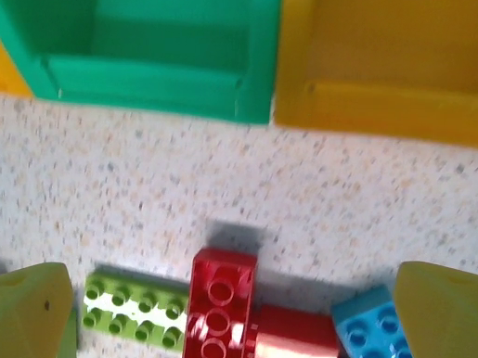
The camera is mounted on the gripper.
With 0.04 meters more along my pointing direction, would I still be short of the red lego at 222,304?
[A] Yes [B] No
A
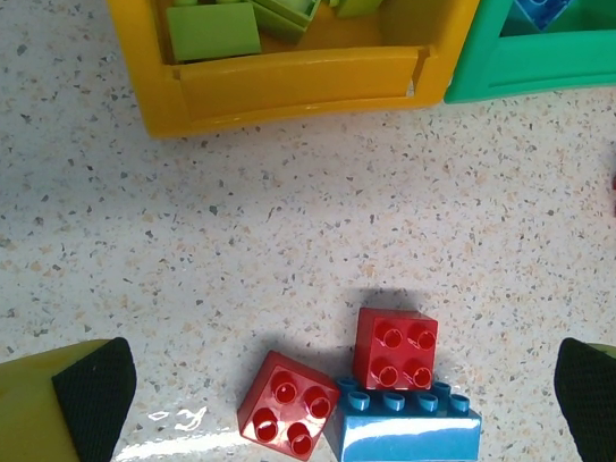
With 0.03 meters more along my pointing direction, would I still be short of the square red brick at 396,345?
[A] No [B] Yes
B
